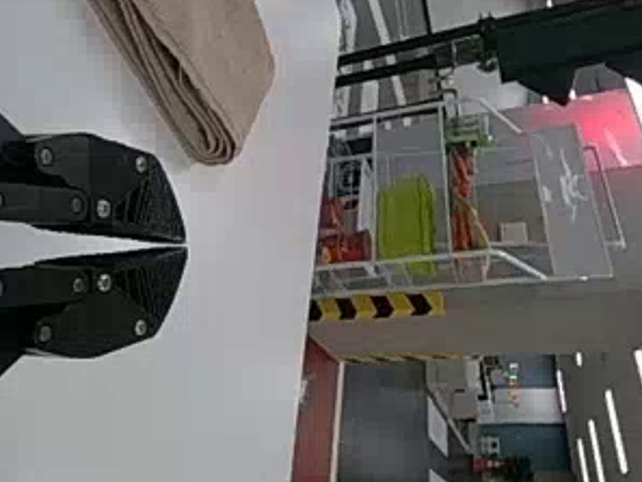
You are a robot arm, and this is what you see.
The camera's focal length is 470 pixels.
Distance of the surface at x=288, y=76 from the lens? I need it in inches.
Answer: 26.6
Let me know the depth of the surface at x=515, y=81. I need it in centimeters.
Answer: 208.9
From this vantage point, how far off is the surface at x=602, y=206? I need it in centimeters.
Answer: 209.0
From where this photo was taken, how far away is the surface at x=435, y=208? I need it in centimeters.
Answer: 202.3
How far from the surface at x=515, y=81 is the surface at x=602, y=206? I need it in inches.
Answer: 27.6
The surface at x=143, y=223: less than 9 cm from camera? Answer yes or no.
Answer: no
